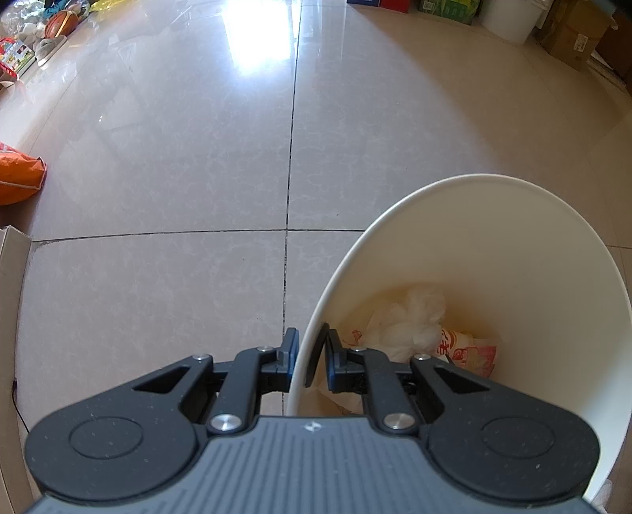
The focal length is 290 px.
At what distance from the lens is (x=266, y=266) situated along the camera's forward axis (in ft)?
1.334

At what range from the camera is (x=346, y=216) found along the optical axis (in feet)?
1.435

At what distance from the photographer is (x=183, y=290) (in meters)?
0.390

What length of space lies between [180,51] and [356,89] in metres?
0.515

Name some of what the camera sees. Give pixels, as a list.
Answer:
- white bin [493, 257]

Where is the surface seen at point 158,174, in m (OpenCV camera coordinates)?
(-0.282, -0.161, 0.452)

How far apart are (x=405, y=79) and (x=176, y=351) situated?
0.699 m

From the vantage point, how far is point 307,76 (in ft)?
1.771

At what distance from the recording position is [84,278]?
38.6 centimetres

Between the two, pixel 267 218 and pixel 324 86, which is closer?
pixel 267 218

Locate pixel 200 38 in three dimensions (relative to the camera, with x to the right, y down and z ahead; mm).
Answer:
(-332, -652, 606)

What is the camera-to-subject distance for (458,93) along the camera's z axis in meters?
0.545

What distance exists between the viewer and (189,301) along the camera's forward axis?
385mm

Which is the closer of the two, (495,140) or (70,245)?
(70,245)

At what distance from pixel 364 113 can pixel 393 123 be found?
0.060 metres

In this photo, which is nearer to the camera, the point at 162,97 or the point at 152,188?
the point at 152,188

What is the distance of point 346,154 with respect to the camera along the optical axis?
47.5cm

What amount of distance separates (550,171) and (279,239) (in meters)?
0.636
